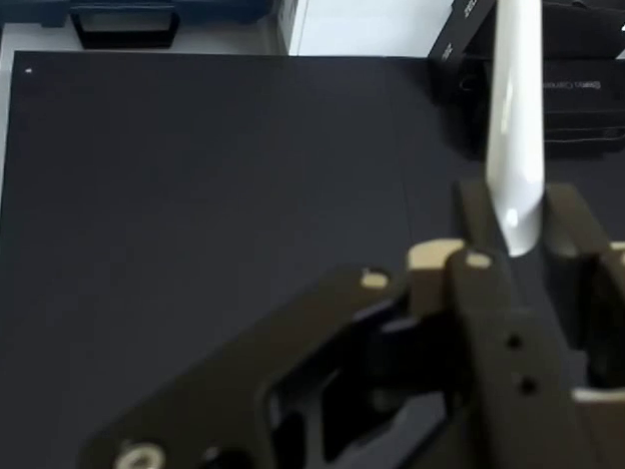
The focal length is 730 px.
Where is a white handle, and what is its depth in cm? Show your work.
Position in the image: (514, 155)
Edge pixels: (490, 120), (542, 119)
Apparent size = sqrt((542 - 490)^2 + (120 - 119)^2) = 52 px
True size: about 1.1 cm
Distance = focal length * true size / apparent size = 730 * 1.1 / 52 = 15.4 cm
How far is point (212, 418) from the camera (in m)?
0.090
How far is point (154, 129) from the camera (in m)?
0.852
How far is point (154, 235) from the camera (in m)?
0.797
